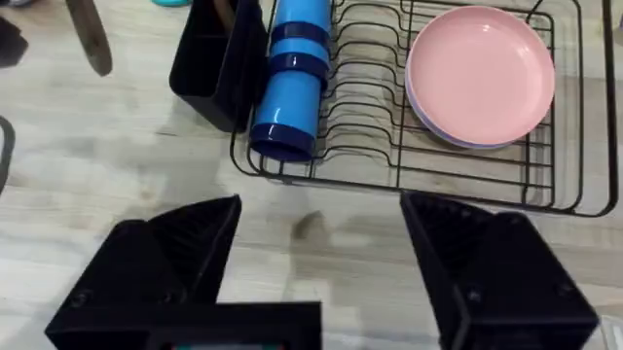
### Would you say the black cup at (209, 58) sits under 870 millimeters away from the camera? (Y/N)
Y

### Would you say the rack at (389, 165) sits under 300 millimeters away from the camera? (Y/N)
N

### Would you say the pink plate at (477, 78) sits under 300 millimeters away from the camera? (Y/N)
N

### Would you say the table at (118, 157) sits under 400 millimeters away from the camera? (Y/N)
N

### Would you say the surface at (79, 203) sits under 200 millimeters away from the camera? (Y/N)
N

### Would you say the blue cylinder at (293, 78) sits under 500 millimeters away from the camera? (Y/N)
Y

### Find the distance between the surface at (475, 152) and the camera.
469 millimeters

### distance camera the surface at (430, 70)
447 millimeters

